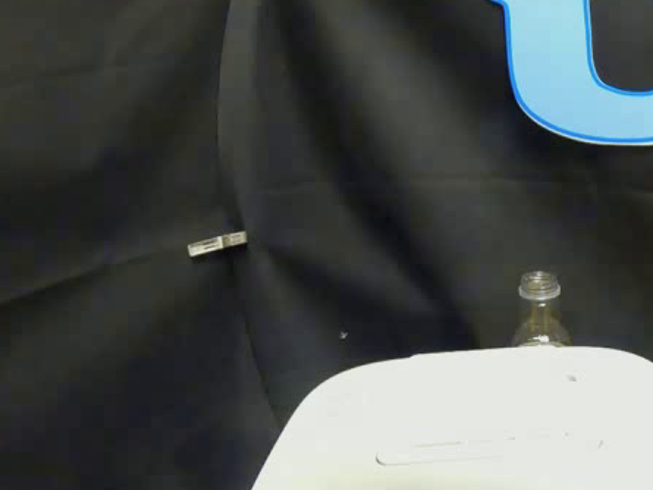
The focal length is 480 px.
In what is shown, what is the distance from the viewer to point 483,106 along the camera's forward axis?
22.85 inches

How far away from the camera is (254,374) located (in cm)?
88.3

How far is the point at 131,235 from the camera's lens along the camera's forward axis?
0.749 m

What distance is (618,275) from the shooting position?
49.6cm

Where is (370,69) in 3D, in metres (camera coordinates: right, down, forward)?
(0.042, -0.306, 0.682)

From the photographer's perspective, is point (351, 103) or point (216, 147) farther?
point (216, 147)

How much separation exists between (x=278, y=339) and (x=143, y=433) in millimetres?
325

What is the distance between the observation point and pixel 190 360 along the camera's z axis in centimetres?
80.4

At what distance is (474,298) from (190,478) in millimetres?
640

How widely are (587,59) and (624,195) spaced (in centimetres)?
20.4

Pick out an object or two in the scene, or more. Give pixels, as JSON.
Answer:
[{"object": "glass bottle", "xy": [539, 308]}, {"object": "white rice cooker", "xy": [505, 464]}]

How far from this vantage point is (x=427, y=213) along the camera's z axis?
66.7cm

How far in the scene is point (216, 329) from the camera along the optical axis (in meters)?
0.843

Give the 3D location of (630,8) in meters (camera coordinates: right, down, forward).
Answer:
(0.309, -0.361, 0.423)

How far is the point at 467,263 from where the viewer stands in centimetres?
64.2

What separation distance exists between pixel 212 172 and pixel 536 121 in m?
0.557

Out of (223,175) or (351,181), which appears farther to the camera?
(223,175)

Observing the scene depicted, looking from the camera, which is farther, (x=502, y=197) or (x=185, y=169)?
(x=185, y=169)
